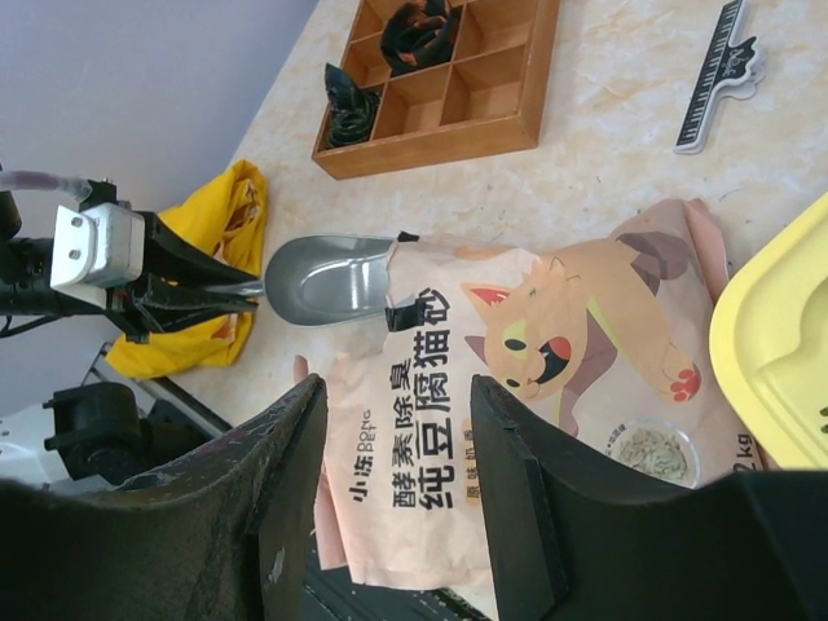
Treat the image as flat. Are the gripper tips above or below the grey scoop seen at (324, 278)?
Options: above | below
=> below
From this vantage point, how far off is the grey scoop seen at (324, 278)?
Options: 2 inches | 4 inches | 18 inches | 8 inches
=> 18 inches
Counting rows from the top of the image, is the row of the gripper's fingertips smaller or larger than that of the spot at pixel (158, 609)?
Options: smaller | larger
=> smaller
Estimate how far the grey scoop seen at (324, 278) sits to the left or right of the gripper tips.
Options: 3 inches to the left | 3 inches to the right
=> 3 inches to the left
